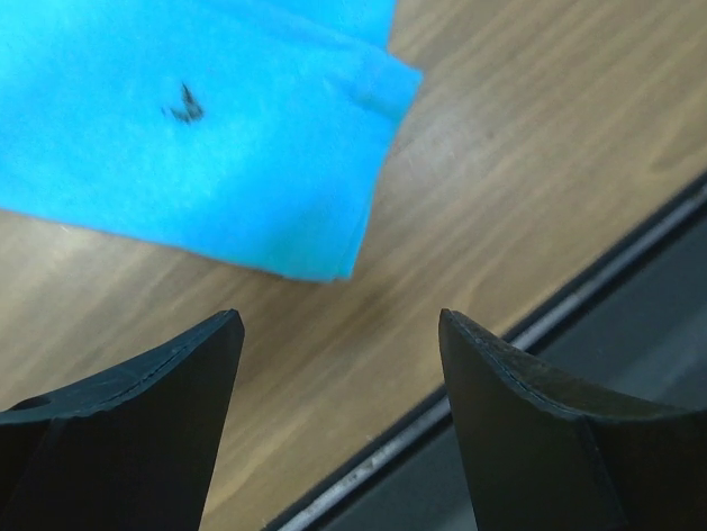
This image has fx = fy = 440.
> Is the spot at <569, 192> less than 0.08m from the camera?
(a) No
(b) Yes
(a)
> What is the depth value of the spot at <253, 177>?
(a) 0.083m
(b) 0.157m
(b)
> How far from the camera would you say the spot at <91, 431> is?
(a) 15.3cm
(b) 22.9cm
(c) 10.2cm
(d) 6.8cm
(d)
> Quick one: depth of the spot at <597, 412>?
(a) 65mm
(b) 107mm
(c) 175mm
(a)
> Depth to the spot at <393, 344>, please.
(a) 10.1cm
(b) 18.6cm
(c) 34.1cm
(b)
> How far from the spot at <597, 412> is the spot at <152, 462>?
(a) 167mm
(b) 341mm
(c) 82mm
(c)
